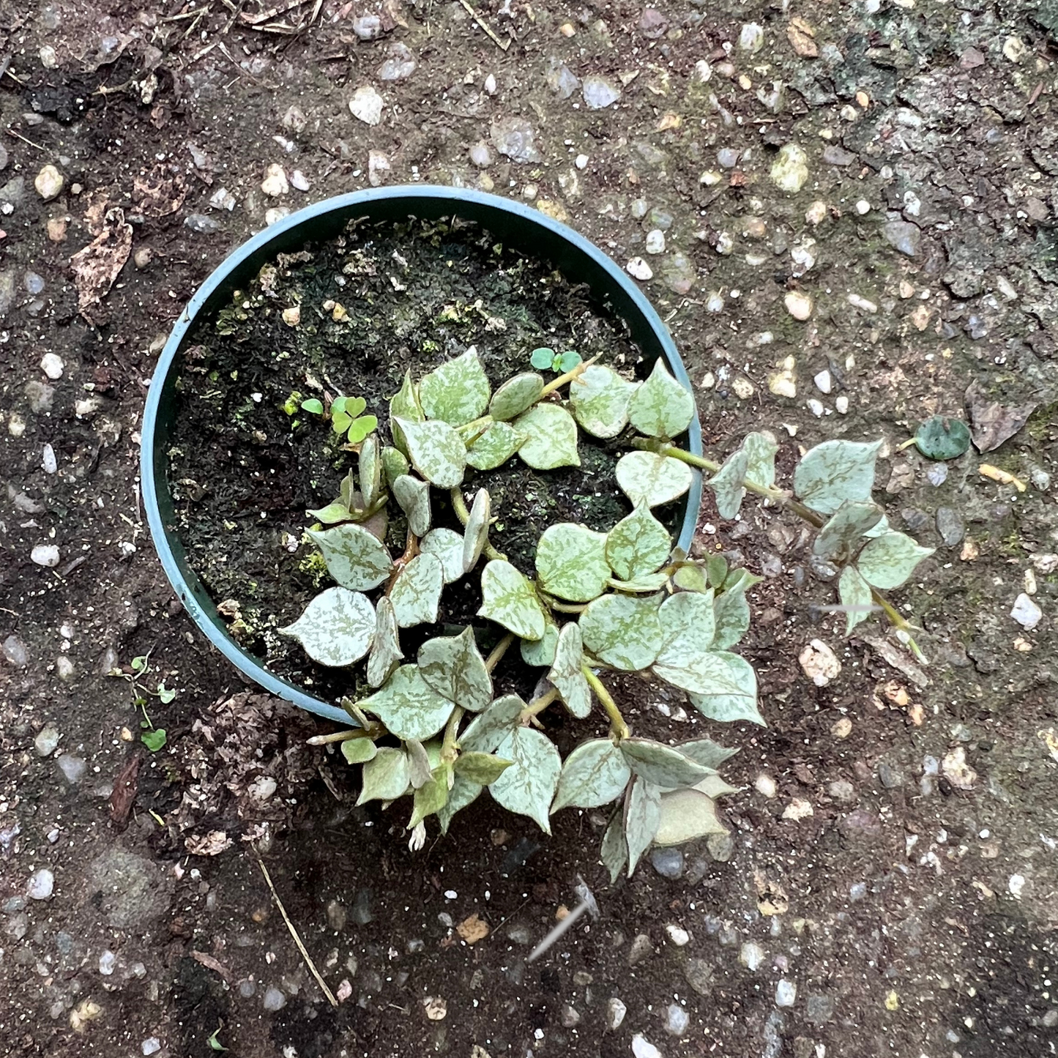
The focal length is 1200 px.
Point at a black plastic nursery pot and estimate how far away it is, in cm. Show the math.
Pixel: (327, 228)
Edges: (145, 507), (568, 228)
Size in pixels = √((568 − 145)² + (507 − 228)²) = 507 px
Real size ≈ 15.7 cm
Distance from the camera = focal length × real size / size in pixels = 1200 × 15.7 / 507 = 37.2 cm
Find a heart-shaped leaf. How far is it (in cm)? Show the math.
Pixel: (528, 775)
Edges: (525, 727), (545, 832)
Size in pixels = √((545 − 525)² + (832 − 727)²) = 107 px
Real size ≈ 2.9 cm
Distance from the camera = focal length × real size / size in pixels = 1200 × 2.9 / 107 = 32.5 cm
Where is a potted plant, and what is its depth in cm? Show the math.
Pixel: (456, 543)
Edges: (202, 294), (758, 717)
Size in pixels = √((758 − 202)² + (717 − 294)²) = 699 px
Real size ≈ 19.4 cm
Distance from the camera = focal length × real size / size in pixels = 1200 × 19.4 / 699 = 33.3 cm
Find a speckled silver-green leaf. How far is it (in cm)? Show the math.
Pixel: (640, 819)
Edges: (630, 877), (646, 780)
Size in pixels = √((646 − 630)² + (877 − 780)²) = 98 px
Real size ≈ 2.6 cm
Distance from the camera = focal length × real size / size in pixels = 1200 × 2.6 / 98 = 31.8 cm
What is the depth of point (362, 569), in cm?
33.2
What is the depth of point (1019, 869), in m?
0.466
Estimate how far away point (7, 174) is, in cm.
44.8
